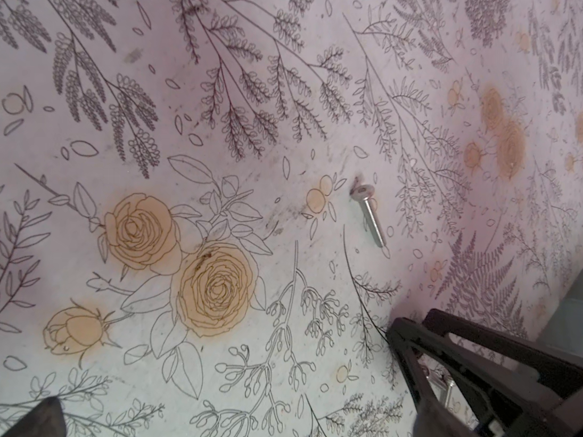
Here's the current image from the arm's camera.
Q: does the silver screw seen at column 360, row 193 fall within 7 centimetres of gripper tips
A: No.
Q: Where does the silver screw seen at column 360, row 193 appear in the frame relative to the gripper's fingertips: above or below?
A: Above.
